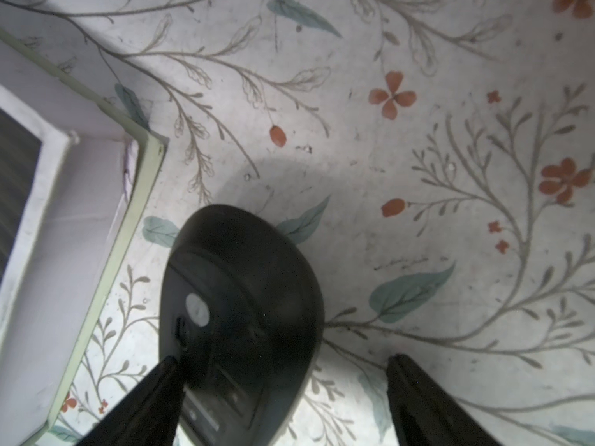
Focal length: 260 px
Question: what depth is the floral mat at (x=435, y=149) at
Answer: 8.9 cm.

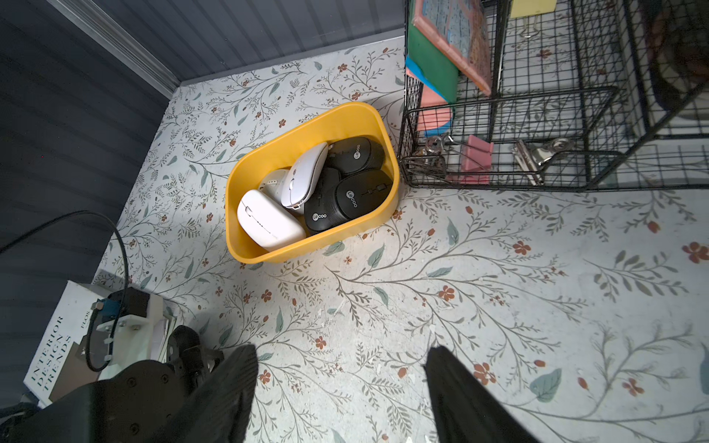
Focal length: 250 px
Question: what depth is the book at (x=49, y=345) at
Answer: 44.4 cm.

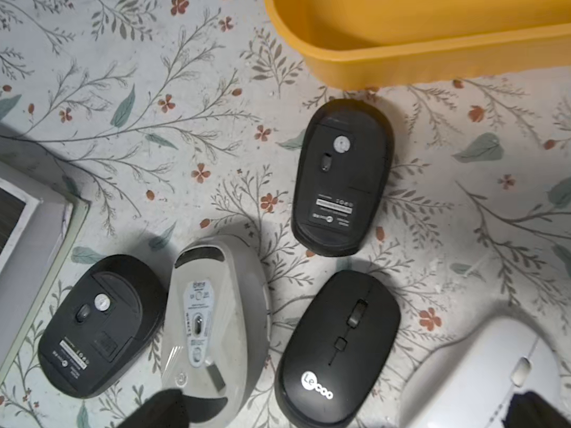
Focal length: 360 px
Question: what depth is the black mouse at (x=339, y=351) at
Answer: 21.6 cm.

